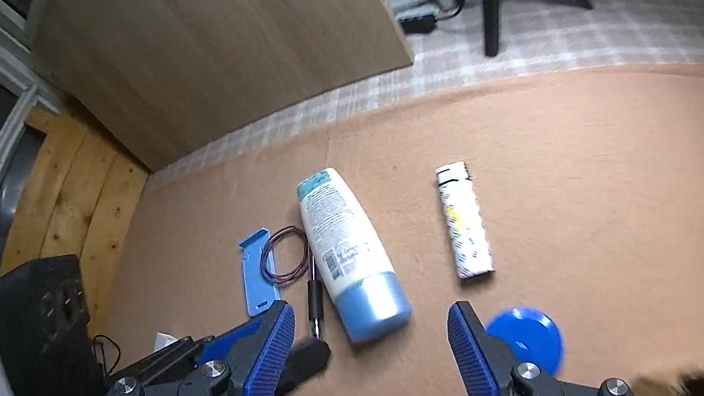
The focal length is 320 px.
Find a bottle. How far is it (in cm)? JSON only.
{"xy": [361, 280], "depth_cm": 19.2}
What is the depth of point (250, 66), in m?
0.32
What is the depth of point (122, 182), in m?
0.51
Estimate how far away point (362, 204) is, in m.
0.25
